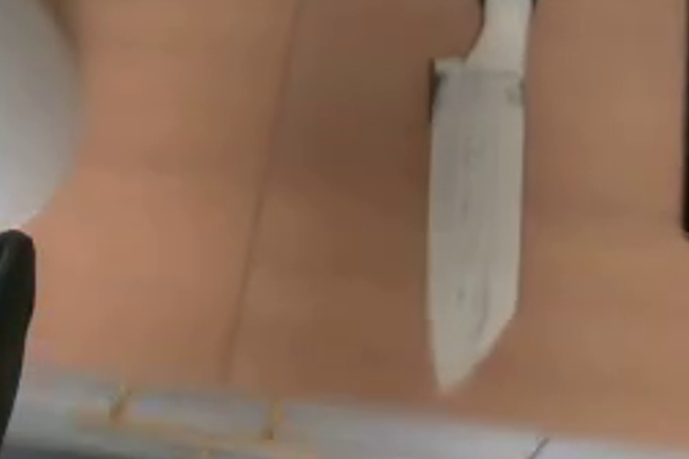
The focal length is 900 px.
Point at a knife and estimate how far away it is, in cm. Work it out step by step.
Location: (482, 151)
Edges: (432, 125), (524, 131)
Apparent size = √((524 - 432)² + (131 - 125)²) = 92 px
True size ≈ 4.4 cm
Distance from the camera = focal length · true size / apparent size = 900 · 4.4 / 92 = 43.0 cm
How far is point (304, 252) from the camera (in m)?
0.43
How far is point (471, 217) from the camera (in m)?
0.41
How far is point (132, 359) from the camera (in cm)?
42.4
